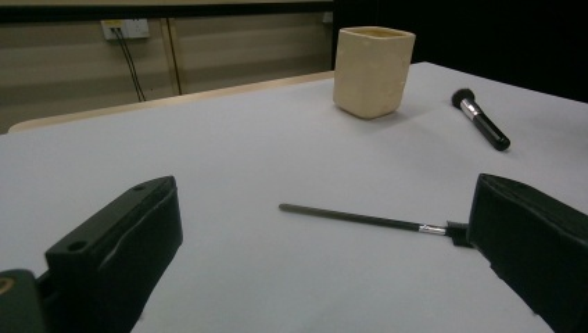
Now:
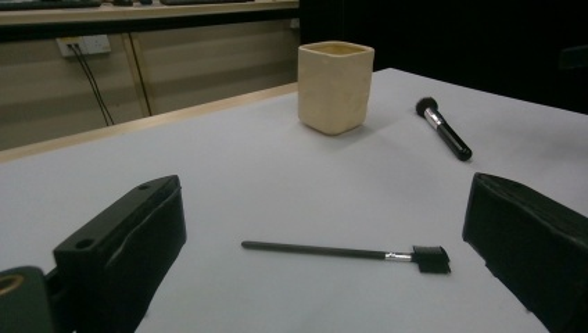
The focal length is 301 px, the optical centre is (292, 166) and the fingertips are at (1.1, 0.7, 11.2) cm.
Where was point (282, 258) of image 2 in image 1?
[317, 222]
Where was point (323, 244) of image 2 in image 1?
[358, 213]
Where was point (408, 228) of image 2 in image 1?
[441, 204]
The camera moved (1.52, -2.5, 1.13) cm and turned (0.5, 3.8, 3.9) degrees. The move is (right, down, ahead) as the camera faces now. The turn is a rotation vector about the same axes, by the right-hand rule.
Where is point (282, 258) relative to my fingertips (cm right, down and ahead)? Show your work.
In image 1: (317, 222)
Lens distortion: small
With the camera's turn undone = (317, 222) rotated by (-0.5, -3.8, -3.9) degrees = (301, 223)
Parallax in y = 223 - 258 = -35 px
Pixels from centre = 223 - 166 = 57 px
Depth = (focal length · move down - pixels from centre · move ahead) / parallax = (301 · (-2.5) - 57 · 1.13) / (-35) = (-752.5 - 64.41) / (-35) = -816.91 / (-35) = 23.3 cm
Right of the camera = (x - centre x) · depth / focal length = (282 - 292) · 23.3 / 301 = -0.8 cm
Down from the camera = (y - centre y) · depth / focal length = (258 - 166) · 23.3 / 301 = 7.1 cm
Offset = (right, down, depth) - fingertips = (-0.8, 7.1, 23.3) - (1.1, 0.7, 11.2) = (-1.9, 6.4, 12.1) cm
Between the fingers? no
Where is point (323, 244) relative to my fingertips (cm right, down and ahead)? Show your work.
In image 1: (358, 213)
Lens distortion: small
With the camera's turn undone = (358, 213) rotated by (-0.5, -3.8, -3.9) degrees = (341, 211)
Parallax in y = 211 - 244 = -33 px
Pixels from centre = 211 - 166 = 45 px
Depth = (focal length · move down - pixels from centre · move ahead) / parallax = (301 · (-2.5) - 45 · 1.13) / (-33) = (-752.5 - 50.85) / (-33) = -803.35 / (-33) = 24.3 cm
Right of the camera = (x - centre x) · depth / focal length = (323 - 292) · 24.3 / 301 = 2.5 cm
Down from the camera = (y - centre y) · depth / focal length = (244 - 166) · 24.3 / 301 = 6.3 cm
Offset = (right, down, depth) - fingertips = (2.5, 6.3, 24.3) - (1.1, 0.7, 11.2) = (1.4, 5.6, 13.1) cm
Between the fingers? no
